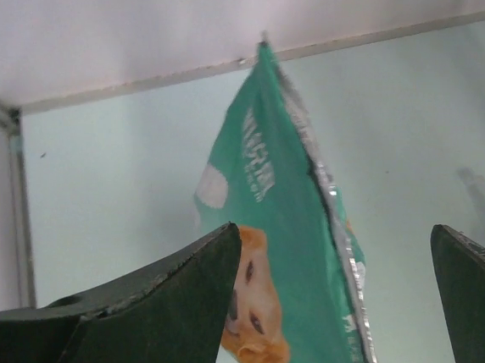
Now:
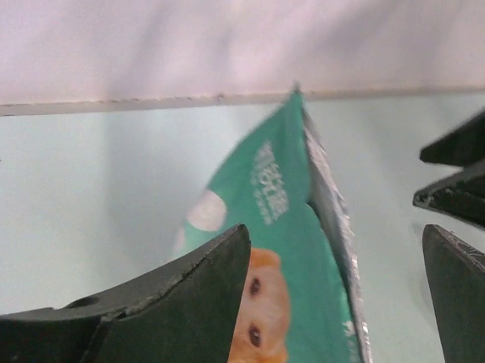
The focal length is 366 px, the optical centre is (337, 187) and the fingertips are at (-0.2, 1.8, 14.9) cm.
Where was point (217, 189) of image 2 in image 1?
[217, 164]
